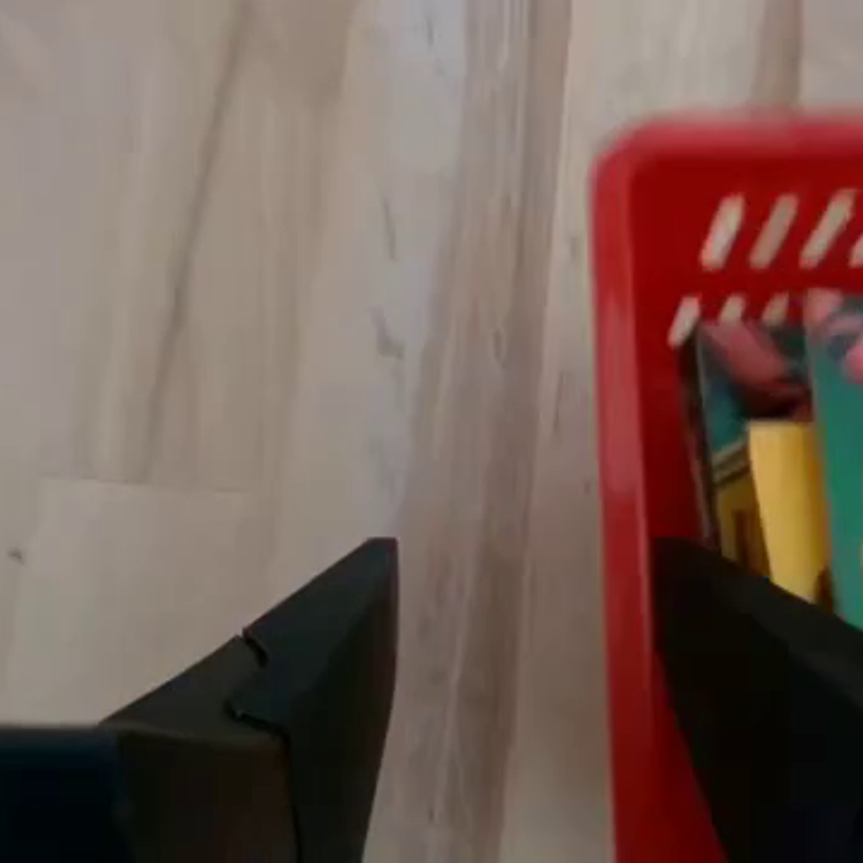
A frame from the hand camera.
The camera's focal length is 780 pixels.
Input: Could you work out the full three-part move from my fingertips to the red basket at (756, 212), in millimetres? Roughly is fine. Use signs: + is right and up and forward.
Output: [30, 47, 9]
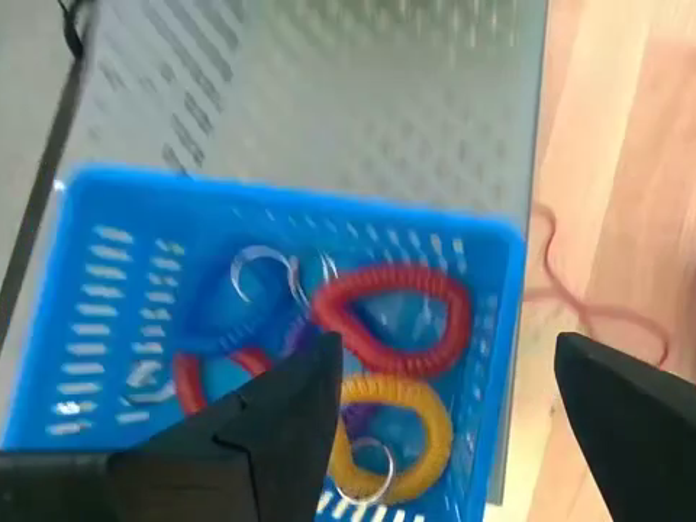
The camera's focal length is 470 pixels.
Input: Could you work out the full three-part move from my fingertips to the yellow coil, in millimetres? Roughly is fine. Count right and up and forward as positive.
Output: [-17, -47, 51]
